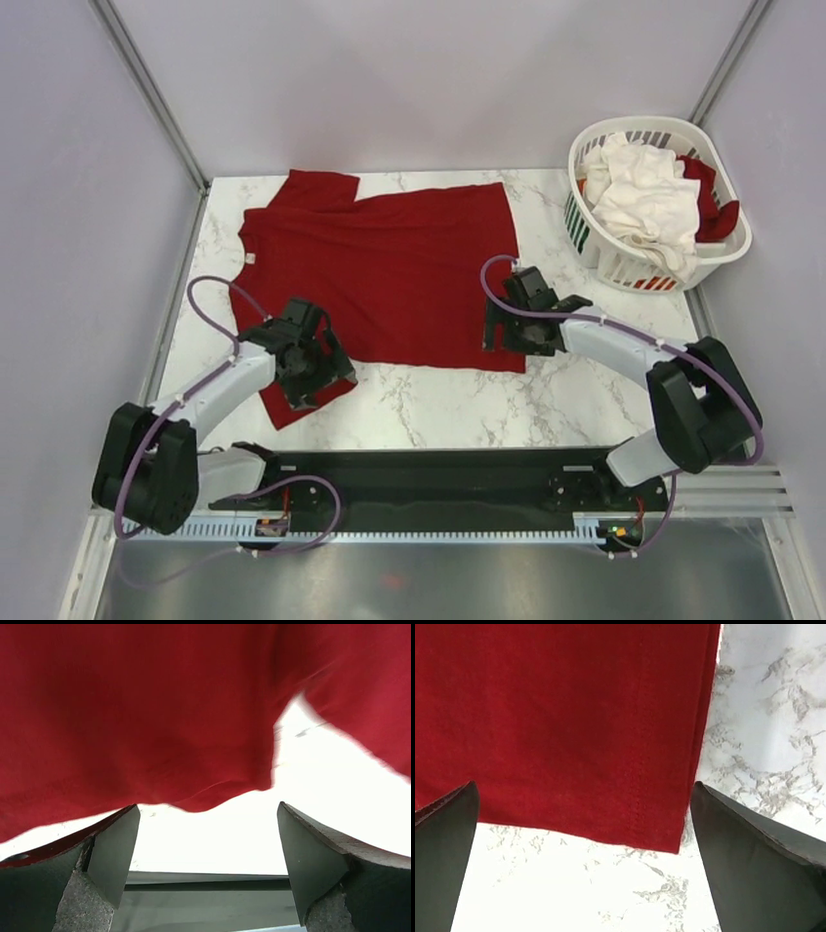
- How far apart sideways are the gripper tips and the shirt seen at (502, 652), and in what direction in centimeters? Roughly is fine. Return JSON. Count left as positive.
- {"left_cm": 3}
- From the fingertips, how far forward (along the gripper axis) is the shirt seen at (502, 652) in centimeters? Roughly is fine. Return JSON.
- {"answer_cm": 5}
